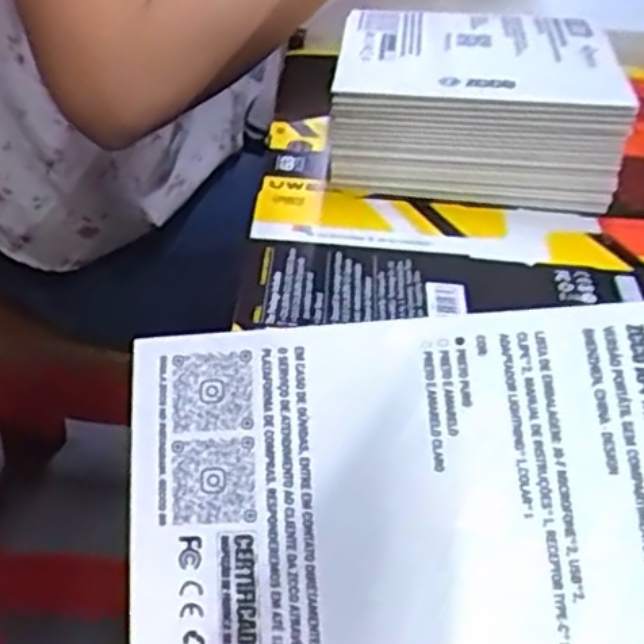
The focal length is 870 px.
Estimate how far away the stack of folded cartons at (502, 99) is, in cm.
39.4
